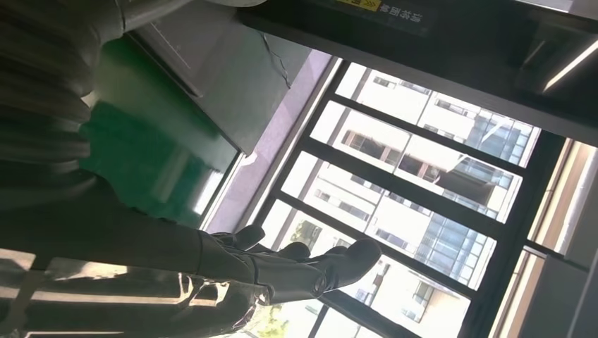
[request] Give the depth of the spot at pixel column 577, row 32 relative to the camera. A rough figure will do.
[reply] Around 377 mm.
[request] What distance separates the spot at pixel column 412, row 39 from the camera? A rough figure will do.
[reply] Around 425 mm.
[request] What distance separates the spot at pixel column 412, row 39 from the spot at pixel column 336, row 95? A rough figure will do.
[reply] Around 2705 mm.
